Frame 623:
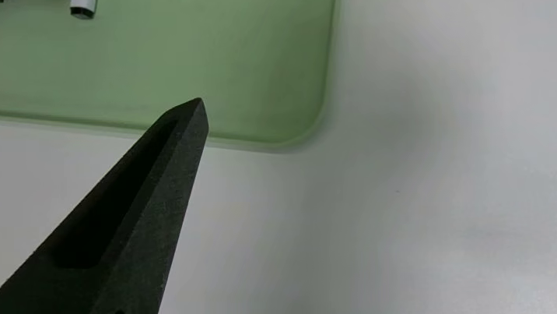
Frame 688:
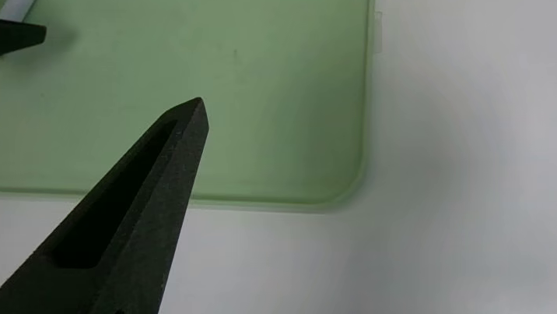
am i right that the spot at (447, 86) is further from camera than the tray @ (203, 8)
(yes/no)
No.
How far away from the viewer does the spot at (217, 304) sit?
Around 36.2 cm.
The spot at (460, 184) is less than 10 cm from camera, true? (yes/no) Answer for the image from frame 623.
No.
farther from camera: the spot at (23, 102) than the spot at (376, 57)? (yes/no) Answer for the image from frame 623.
Yes.
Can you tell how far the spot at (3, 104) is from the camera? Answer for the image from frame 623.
Around 39.6 cm.
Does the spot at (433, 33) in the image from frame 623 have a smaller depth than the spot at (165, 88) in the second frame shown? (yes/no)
Yes.
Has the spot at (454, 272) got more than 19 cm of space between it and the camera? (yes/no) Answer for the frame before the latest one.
Yes.
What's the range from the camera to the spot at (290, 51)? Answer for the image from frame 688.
Around 37.1 cm.
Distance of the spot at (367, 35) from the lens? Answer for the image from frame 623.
Around 31.9 cm.
